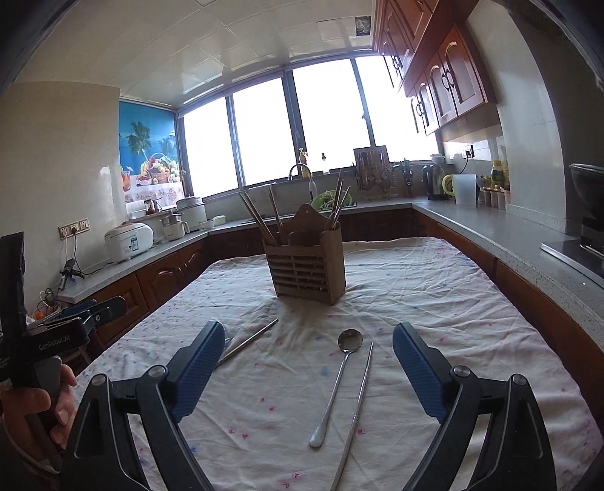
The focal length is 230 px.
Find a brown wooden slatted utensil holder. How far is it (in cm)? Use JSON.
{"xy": [313, 273], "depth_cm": 43.7}
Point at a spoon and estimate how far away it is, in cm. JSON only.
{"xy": [351, 340], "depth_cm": 30.5}
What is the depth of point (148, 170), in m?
1.747
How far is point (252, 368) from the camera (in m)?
0.293
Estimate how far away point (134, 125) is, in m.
1.484
